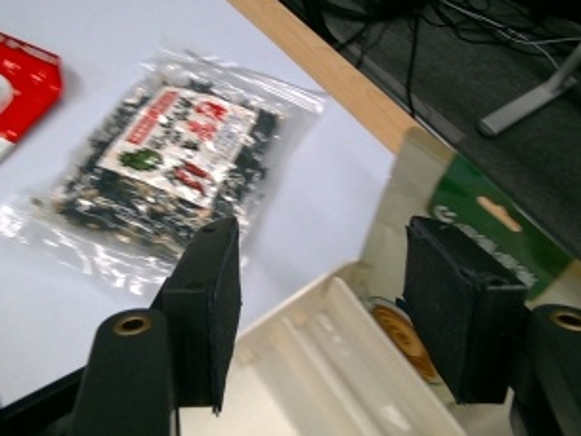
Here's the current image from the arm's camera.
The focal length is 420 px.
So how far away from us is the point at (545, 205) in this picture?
About 51.5 inches
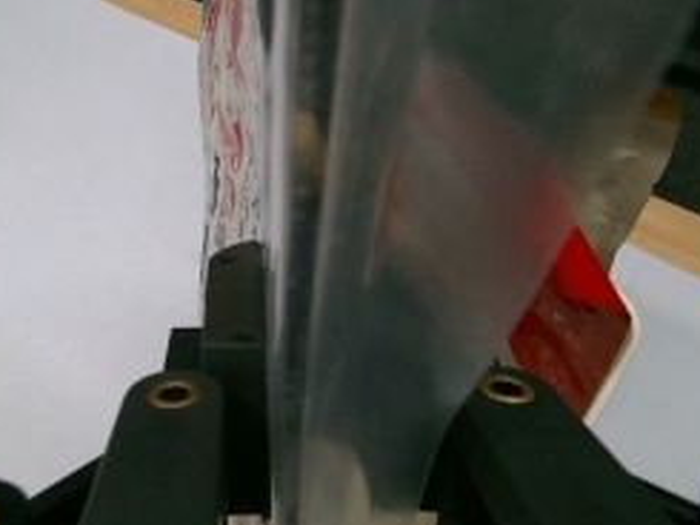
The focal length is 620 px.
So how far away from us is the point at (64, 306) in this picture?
About 13.9 inches
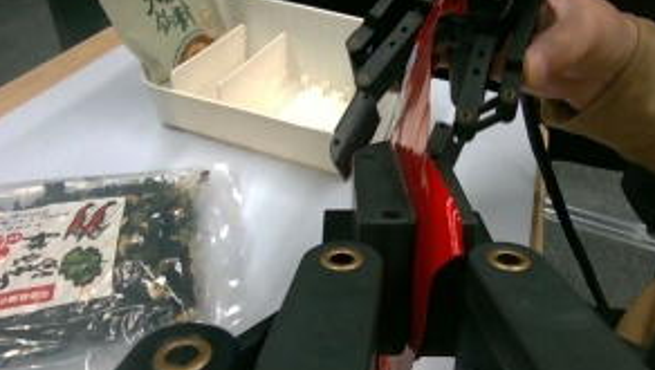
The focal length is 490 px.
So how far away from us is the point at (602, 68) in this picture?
About 11.8 inches
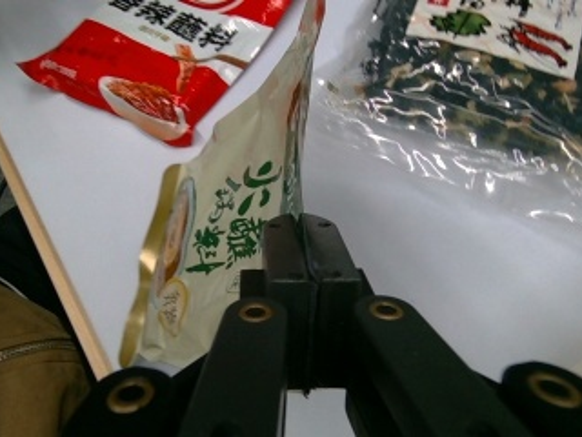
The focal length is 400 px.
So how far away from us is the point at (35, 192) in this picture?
About 10.0 inches
